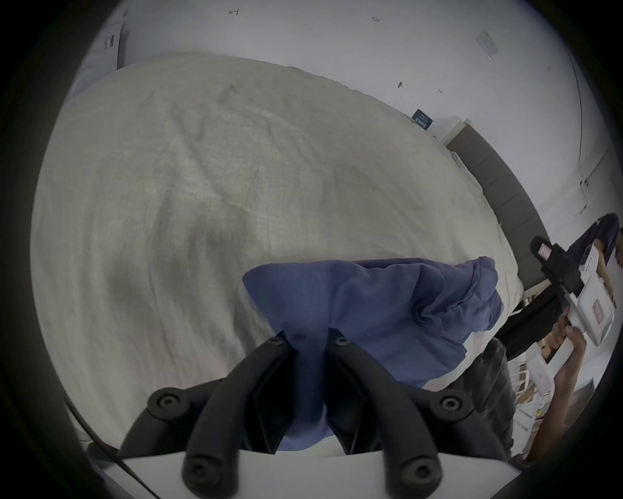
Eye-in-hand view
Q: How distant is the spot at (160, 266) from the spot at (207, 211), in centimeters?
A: 5.7 cm.
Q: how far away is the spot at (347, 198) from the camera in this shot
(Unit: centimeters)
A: 20.6 cm.
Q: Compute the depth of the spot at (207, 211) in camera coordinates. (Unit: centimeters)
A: 13.0 cm.
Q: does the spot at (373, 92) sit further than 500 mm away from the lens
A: Yes.
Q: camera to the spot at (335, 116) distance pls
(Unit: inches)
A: 12.4 in.
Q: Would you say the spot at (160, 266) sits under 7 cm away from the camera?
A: No.
